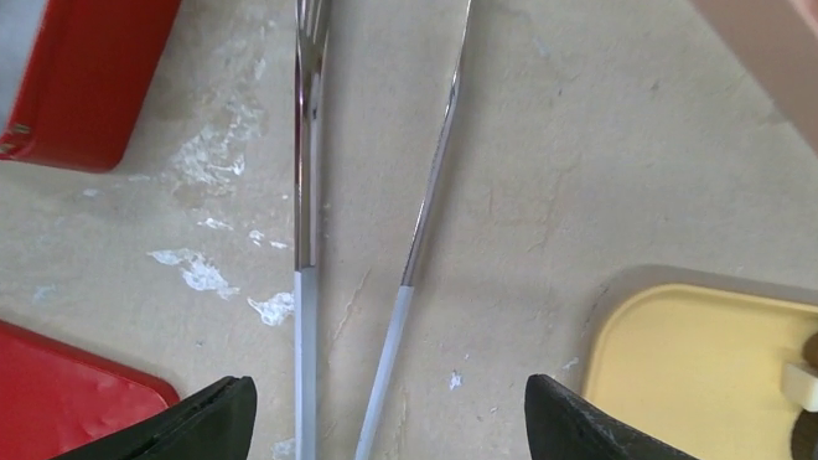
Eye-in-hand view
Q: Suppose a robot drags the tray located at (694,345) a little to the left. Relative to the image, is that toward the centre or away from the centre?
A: Toward the centre.
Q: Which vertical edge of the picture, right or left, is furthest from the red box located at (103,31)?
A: Right.
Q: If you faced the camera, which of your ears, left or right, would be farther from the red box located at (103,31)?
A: Left.
